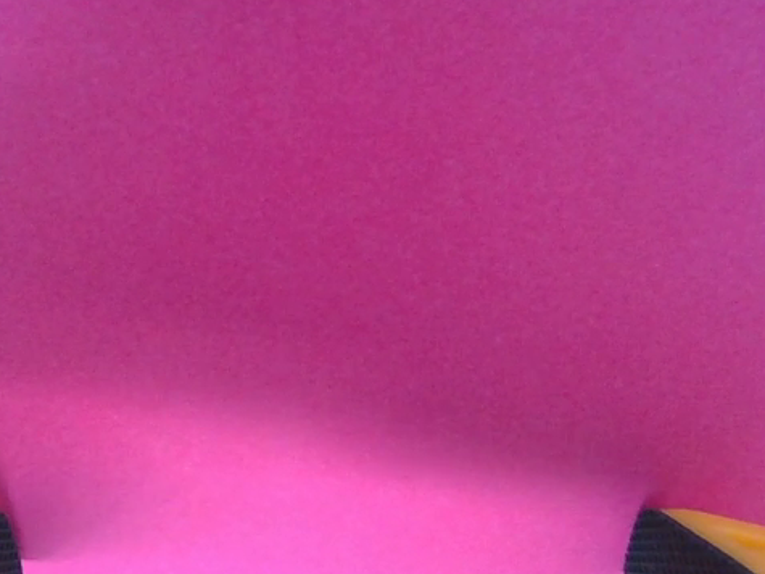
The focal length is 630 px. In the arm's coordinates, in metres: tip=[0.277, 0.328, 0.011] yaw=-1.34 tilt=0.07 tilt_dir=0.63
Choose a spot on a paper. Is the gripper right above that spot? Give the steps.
Paper: pixel (321, 237)
Going straight down, the gripper lands at: (323, 542)
Gap right in the image: about 0.000 m
Gap up in the image: about 0.047 m
Image right, in the arm's axes = (cos(yaw), sin(yaw)) = (cos(-1.34), sin(-1.34)) = (0.229, -0.973)
Image up, in the arm's axes = (-sin(yaw), cos(yaw)) = (0.973, 0.229)
Move = gap right * image right + gap up * image up = 0.000 * (0.229, -0.973) + 0.047 * (0.973, 0.229) = (0.046, 0.011) m
New position = tip + move = (0.277, 0.328) + (0.046, 0.011) = (0.323, 0.339) m
Distance to move = sqrt(0.046^2 + 0.011^2) = 0.047 m
Lined up (within 0.02 m)? 0.047 >= 0.02, so no
